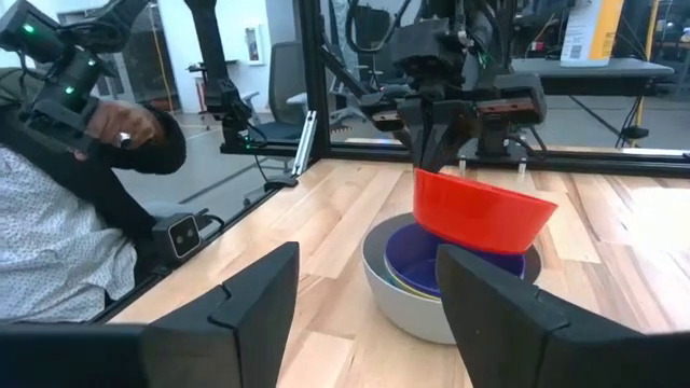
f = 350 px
What is the distance between the camera and the surface at [222, 295] in m? Digits only. 0.07
The seated person near [65, 205] and the dark blue bowl near [415, 257]: which of them is farther from the lens? seated person
Camera distance of the surface at [591, 75] in m? Digits only. 0.85
The dark blue bowl near [415, 257] is how far from the surface at [207, 66] in m? Digits only. 0.63
I'm trying to tell which is farther from the camera, the surface at [284, 79] or the surface at [207, 66]. surface at [284, 79]
What's the camera depth reading for the surface at [543, 109] in m? Digits only. 0.32
Estimate how far the seated person near [65, 205] lies from the surface at [635, 252] in the physical scene. In m, please. Digits only. 0.87
